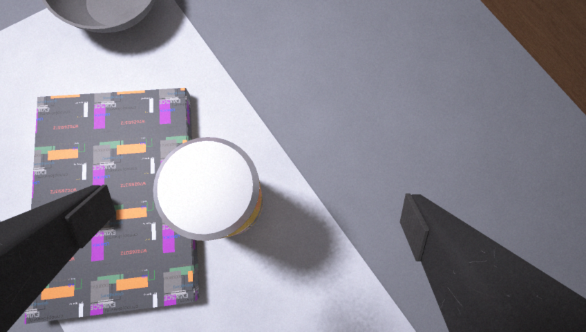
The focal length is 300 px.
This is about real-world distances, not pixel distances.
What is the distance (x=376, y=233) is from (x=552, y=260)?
19.3cm

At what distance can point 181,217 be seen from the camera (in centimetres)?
18.4

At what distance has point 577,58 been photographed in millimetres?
1232

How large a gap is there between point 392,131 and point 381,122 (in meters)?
0.015

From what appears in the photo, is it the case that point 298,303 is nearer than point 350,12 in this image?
Yes

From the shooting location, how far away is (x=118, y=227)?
0.278 metres

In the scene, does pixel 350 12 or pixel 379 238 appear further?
pixel 350 12

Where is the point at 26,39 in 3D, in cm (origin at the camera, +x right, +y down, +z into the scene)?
(-28.5, -13.6, 32.5)

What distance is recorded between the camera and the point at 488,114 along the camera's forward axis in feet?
1.155

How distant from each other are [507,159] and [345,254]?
21.5 centimetres

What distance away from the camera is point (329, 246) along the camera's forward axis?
0.307 meters

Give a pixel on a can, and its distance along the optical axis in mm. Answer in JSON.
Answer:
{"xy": [208, 189], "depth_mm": 188}

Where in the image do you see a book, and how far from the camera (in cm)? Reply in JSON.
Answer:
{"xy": [128, 166], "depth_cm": 29.0}

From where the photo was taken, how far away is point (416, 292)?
306 mm

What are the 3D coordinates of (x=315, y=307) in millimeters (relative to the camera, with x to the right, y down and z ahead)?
(22, 137, 294)

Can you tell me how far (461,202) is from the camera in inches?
12.93

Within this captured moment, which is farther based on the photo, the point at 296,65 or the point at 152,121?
the point at 296,65

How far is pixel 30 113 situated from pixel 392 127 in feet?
1.245

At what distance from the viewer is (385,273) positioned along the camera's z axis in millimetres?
307
